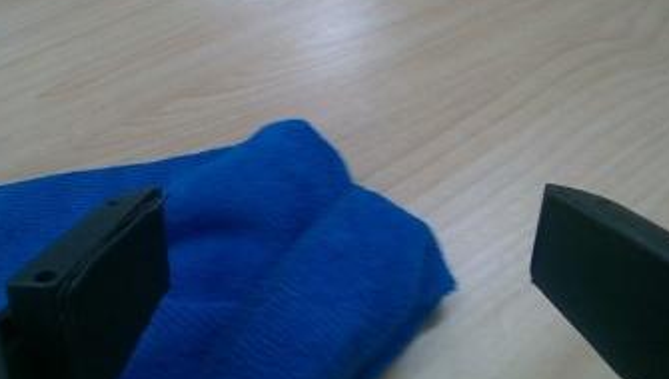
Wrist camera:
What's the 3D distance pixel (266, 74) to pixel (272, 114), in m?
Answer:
0.032 meters
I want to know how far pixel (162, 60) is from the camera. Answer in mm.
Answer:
249 millimeters
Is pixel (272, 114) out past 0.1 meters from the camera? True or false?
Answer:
true
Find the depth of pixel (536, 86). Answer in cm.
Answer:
22.9 centimeters
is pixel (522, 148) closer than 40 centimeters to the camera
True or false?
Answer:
true
